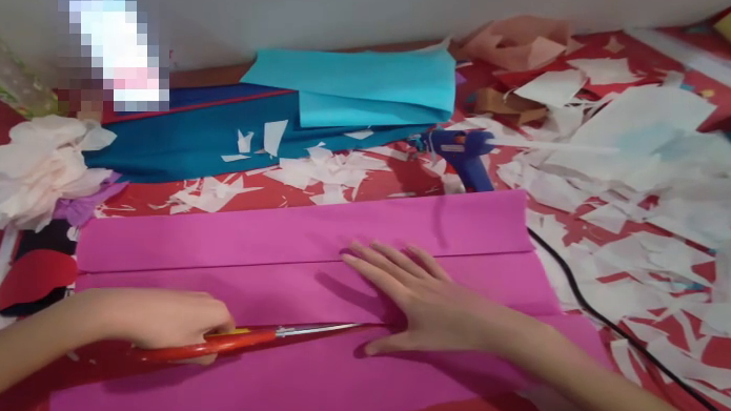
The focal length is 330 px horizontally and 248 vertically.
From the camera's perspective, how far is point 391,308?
1.088 ft

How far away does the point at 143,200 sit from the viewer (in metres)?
0.361

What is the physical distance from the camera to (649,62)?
2.100ft

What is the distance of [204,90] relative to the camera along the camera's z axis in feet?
1.455

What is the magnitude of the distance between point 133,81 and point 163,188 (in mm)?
205

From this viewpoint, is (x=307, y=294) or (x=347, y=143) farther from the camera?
(x=347, y=143)

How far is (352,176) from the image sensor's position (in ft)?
1.390

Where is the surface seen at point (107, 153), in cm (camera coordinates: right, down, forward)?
(-34.3, -9.8, 38.2)

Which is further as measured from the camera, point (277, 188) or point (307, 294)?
point (277, 188)

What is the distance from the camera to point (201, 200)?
0.375 metres

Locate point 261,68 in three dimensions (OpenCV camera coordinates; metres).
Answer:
(-0.151, -0.259, 0.477)

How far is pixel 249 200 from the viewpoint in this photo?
0.386 m

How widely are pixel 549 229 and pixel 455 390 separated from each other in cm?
24.6

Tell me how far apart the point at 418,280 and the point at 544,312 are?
0.138 meters

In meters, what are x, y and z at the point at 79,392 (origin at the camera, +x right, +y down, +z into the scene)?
(-0.265, 0.236, 0.230)

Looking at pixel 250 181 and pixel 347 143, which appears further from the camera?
pixel 347 143

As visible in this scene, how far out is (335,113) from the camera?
0.465m

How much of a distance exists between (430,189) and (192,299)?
32.2cm

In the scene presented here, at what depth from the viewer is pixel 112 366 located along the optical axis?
249 mm

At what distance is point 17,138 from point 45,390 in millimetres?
402

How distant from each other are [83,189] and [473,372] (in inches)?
19.76
